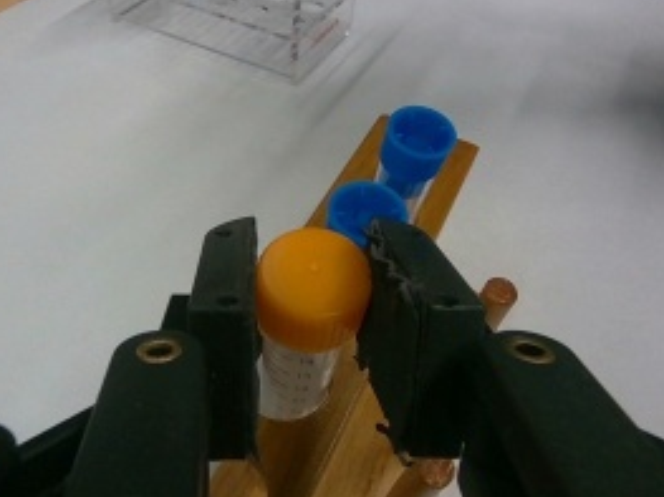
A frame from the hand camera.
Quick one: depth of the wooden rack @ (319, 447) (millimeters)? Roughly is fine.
About 109 mm.
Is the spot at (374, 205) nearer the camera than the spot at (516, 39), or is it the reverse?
The spot at (374, 205).
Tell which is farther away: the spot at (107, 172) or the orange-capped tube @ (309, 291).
The spot at (107, 172).
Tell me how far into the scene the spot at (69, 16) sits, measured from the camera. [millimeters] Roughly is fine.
About 380 mm.
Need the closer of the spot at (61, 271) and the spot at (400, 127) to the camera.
The spot at (400, 127).
